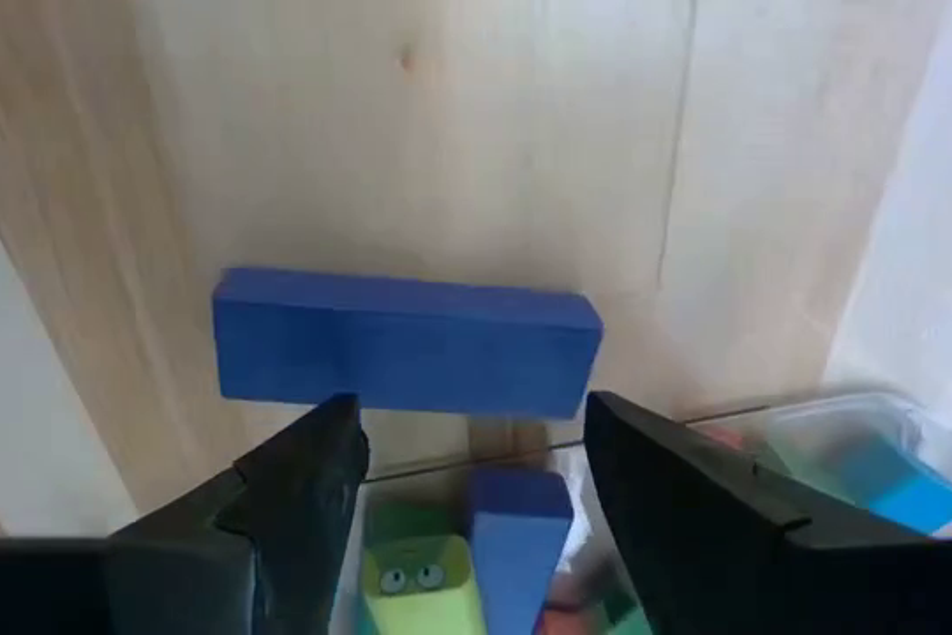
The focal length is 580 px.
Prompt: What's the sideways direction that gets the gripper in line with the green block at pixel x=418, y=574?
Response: Left.

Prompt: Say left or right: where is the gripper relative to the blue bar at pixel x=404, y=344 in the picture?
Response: Right.

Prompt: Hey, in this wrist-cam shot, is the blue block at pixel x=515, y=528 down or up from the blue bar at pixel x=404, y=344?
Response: Down.

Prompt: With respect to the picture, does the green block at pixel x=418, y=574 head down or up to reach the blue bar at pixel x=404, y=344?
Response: Up.

